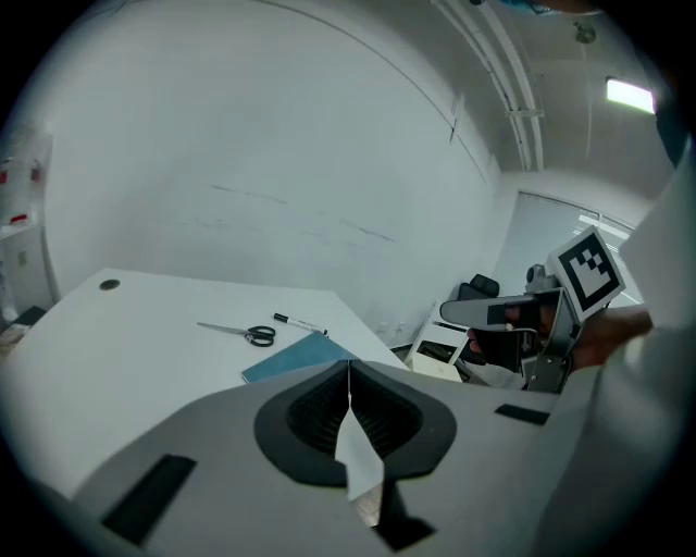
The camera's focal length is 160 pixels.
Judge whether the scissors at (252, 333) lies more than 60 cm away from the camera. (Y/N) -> N
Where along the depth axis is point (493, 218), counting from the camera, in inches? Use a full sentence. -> The estimated depth of point (493, 218) from the camera is 64.9 in.
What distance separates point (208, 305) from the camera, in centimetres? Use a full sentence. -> The distance from the camera to point (208, 305) is 35.2 cm.
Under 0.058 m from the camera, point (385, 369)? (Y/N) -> N
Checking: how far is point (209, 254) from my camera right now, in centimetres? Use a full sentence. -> Along the camera's viewing axis, point (209, 254) is 57.2 cm out.
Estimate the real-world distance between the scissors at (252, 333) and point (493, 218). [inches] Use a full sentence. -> distance from the scissors at (252, 333) to point (493, 218) is roughly 103.9 in
